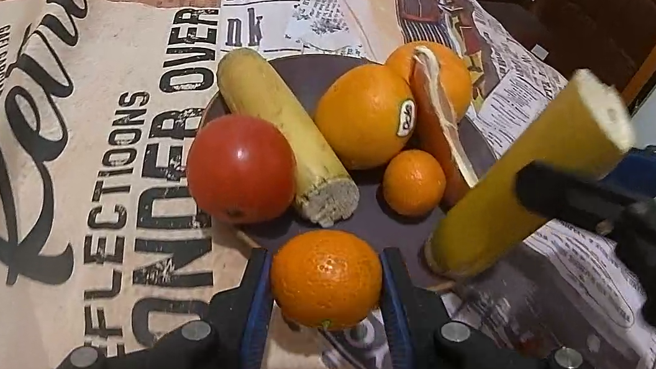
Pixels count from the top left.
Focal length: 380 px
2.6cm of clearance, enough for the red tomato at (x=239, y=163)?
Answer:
No
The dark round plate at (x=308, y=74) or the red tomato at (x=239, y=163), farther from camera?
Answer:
My answer is the dark round plate.
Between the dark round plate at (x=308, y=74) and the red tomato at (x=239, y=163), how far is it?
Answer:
About 0.141m apart.
